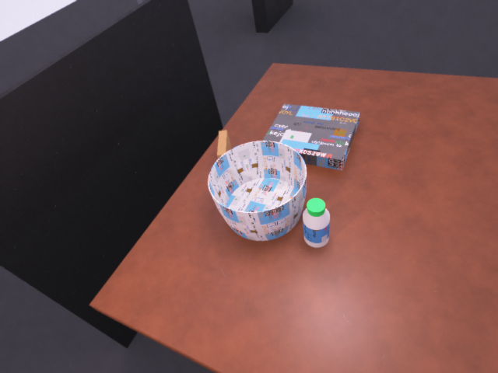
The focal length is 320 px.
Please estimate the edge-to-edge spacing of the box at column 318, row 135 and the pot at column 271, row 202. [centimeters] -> ~6.2 centimetres.
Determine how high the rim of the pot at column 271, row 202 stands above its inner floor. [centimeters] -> ~9.8 centimetres.
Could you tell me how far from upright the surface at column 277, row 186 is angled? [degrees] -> ~90 degrees.
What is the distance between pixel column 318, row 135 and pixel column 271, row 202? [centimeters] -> ~20.9 centimetres.
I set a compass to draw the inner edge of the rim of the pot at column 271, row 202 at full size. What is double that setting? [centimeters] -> ~18.1 centimetres.
